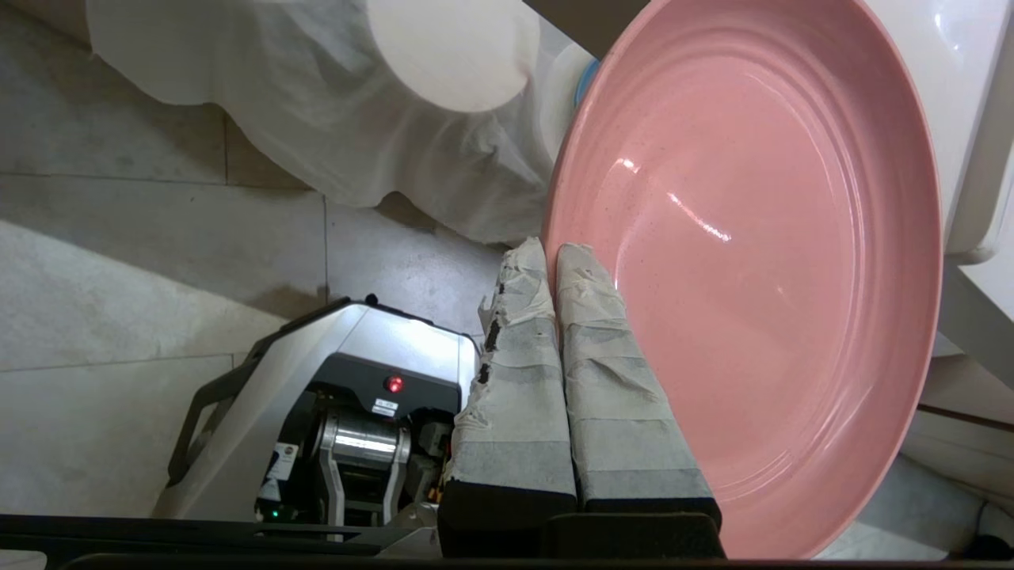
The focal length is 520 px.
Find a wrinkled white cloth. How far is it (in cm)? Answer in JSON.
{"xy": [280, 60], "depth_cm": 61.1}
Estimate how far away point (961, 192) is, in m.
0.459
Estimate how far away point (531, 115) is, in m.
0.732
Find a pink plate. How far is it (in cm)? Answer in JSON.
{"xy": [745, 183], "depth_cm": 18.8}
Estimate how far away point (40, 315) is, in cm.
86.5
